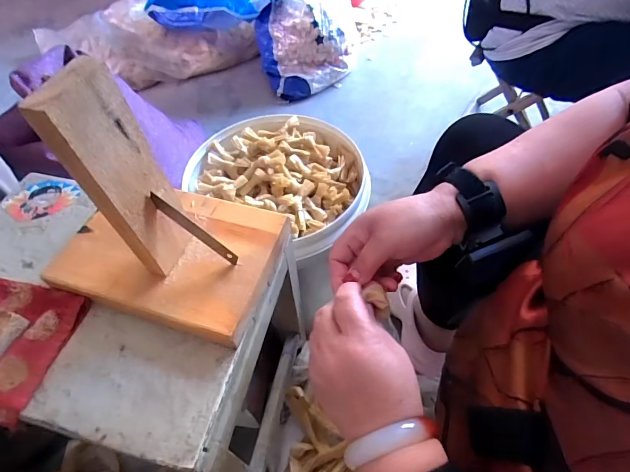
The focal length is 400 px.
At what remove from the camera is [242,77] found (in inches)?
54.90

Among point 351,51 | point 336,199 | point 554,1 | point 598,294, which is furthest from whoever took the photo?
point 351,51

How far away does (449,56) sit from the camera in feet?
4.747

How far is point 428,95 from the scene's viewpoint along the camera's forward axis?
1.347 meters

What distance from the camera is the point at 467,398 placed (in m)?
0.326

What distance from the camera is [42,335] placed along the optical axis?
15.09 inches

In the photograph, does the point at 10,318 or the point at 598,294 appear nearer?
the point at 598,294

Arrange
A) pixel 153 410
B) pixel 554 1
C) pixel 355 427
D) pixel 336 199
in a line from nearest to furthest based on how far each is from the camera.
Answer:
pixel 355 427
pixel 153 410
pixel 336 199
pixel 554 1

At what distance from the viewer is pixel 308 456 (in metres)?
0.663

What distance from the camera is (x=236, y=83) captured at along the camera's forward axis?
137.9 centimetres

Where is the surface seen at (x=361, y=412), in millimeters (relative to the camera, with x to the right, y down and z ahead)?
(33, 126, 290)

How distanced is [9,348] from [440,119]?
120.2 cm

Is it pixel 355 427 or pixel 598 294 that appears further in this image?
pixel 355 427

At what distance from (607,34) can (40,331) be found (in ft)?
3.123

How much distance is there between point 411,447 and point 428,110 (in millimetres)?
1190

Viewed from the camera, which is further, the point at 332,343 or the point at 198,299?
the point at 198,299

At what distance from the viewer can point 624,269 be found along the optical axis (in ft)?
0.661

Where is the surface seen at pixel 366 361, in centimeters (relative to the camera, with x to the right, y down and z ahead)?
(3.7, 9.0, 28.8)

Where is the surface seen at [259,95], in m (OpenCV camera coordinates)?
(-0.184, -0.464, 1.310)

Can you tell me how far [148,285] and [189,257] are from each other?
0.045 metres

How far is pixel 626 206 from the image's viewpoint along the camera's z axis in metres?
0.220

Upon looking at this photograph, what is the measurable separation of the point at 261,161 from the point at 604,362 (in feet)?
1.683

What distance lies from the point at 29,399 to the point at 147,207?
0.195 m
